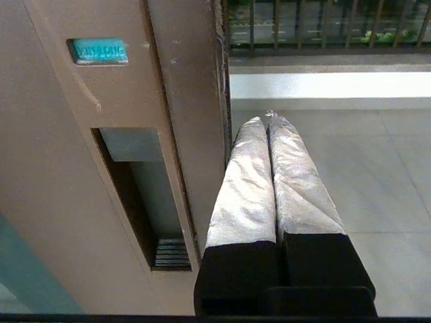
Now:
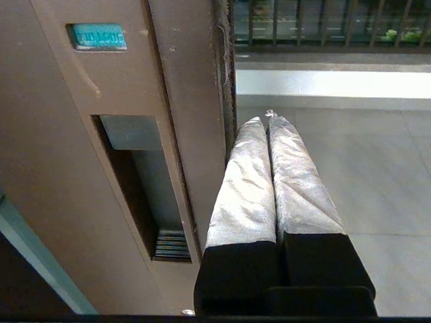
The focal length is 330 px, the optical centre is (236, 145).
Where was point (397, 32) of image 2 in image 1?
[371, 33]
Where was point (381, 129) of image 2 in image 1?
[360, 129]
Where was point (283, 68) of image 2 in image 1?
[261, 72]
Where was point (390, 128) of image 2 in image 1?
[368, 127]
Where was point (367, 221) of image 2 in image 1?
[348, 220]
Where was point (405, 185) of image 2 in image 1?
[385, 183]
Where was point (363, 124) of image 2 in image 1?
[342, 125]
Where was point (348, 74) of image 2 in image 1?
[326, 76]
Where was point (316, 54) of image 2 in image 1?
[294, 57]
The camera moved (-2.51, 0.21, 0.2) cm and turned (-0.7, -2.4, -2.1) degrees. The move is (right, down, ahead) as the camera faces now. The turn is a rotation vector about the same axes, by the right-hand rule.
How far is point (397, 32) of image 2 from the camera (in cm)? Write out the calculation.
In image 1: (371, 33)
Lens distortion: small
With the camera's turn undone = (371, 33) rotated by (0.7, 2.4, 2.1) degrees = (392, 32)
Disparity in x = 392 − 397 = -5 px, too small to triangulate
Depth ≈ 175.5 cm
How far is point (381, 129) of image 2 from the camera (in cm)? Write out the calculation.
In image 1: (360, 129)
Lens distortion: small
With the camera's turn undone = (360, 129) rotated by (0.7, 2.4, 2.1) degrees = (377, 130)
Disparity in x = 377 − 381 = -4 px, too small to triangulate
Depth ≈ 163.8 cm
